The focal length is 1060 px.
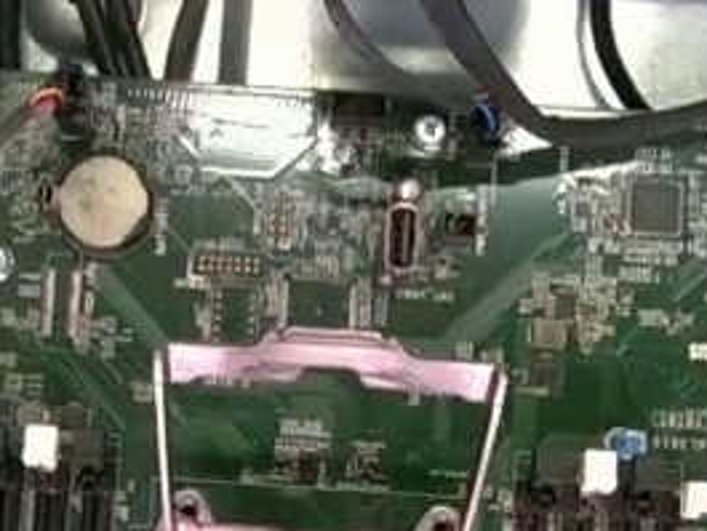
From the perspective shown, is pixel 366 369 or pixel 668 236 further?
pixel 668 236

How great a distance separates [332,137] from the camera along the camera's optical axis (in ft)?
0.80

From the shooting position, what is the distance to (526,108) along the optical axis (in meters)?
0.22

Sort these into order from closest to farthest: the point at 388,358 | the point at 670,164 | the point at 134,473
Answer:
1. the point at 388,358
2. the point at 134,473
3. the point at 670,164

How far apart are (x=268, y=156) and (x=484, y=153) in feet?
0.16

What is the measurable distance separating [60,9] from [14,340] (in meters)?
0.08

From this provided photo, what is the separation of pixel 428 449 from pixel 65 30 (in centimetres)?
13.2

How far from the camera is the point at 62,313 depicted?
0.759ft

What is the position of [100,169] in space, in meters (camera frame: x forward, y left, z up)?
(0.232, 0.055, 0.021)

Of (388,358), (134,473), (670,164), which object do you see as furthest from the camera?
(670,164)

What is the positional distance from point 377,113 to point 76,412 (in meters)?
0.09

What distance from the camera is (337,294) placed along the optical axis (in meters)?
0.24

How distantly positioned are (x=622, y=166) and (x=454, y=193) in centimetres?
3.9

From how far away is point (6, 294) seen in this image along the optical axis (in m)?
0.23

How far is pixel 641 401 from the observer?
236 millimetres

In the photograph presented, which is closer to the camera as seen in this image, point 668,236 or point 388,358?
point 388,358

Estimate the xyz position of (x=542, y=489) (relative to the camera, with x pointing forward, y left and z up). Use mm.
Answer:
(222, -40, -47)

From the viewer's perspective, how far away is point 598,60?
264 millimetres

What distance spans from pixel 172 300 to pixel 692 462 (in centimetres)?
12.0

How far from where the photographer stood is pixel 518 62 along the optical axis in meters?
0.26

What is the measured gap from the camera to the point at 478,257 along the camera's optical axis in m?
0.24

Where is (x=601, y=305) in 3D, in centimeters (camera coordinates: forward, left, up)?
(24.0, -5.5, -0.9)
